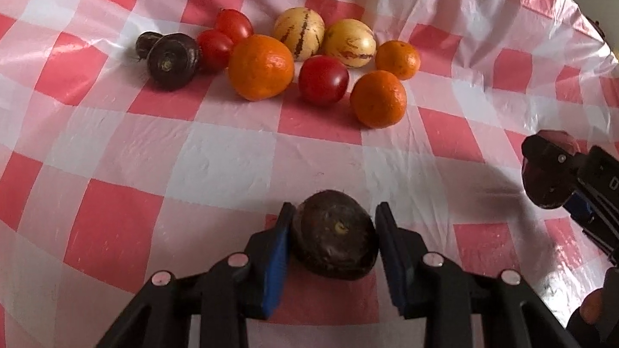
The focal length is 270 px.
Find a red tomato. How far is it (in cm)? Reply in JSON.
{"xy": [322, 80], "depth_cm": 17.2}
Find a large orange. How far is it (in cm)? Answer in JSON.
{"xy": [260, 65], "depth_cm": 15.0}
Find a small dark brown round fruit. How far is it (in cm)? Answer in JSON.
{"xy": [334, 241], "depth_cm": 9.6}
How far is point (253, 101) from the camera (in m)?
0.170
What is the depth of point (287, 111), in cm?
17.7
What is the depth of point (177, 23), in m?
0.192
